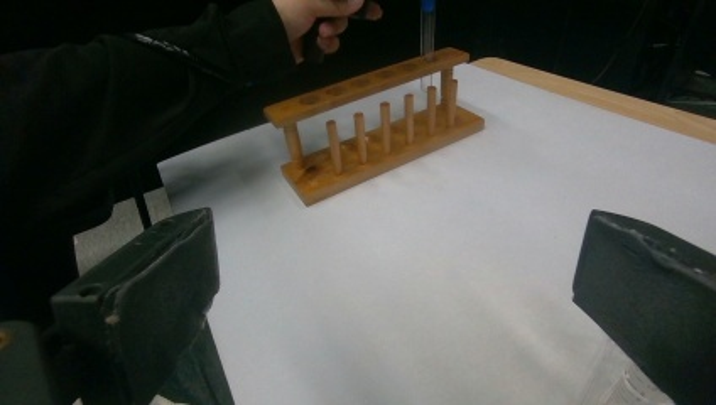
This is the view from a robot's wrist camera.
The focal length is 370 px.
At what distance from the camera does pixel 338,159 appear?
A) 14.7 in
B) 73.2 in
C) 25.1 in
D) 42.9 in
A)
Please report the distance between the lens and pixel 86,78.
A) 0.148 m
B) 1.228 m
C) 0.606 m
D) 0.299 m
D)
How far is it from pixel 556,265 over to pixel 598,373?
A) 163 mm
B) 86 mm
B)
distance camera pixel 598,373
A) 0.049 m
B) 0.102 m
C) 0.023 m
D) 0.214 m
D)
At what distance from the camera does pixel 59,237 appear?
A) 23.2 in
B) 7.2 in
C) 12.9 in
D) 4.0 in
C)
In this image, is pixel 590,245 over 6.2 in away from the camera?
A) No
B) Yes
A)
